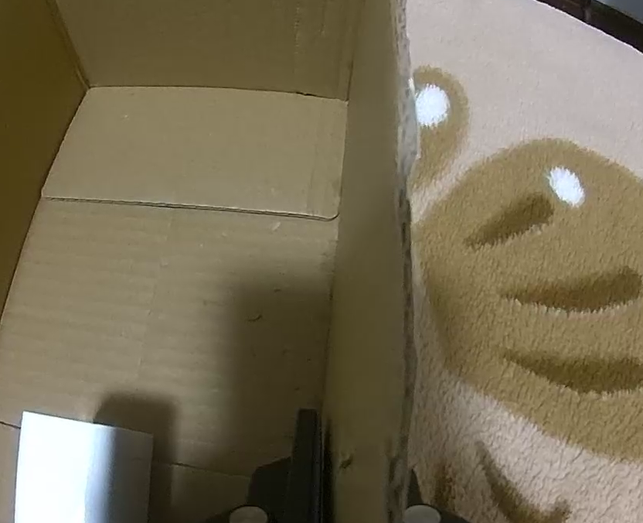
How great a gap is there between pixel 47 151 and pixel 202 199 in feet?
0.27

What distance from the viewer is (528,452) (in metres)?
0.16

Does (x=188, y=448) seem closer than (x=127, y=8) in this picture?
Yes

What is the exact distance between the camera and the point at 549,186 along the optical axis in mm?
214

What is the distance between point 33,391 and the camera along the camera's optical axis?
15.5cm

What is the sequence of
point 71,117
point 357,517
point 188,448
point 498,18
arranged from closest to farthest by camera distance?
point 357,517, point 188,448, point 71,117, point 498,18

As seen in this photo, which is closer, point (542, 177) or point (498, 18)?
point (542, 177)

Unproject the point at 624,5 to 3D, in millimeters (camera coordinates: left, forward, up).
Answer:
(-790, 949, 701)

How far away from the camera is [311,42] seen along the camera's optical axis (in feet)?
0.63

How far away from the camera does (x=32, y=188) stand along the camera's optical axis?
185 millimetres

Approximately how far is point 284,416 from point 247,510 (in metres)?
0.08

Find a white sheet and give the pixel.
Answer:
(76, 500)

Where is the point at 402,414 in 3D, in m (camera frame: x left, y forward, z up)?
(-0.010, 0.059, -0.020)

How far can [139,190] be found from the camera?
0.640ft

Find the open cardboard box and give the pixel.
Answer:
(370, 176)

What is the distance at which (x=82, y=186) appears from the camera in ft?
0.64

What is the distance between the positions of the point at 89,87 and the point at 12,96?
0.07 metres

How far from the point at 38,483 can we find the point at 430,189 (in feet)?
0.61

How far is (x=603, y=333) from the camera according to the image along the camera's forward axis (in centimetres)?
17.9
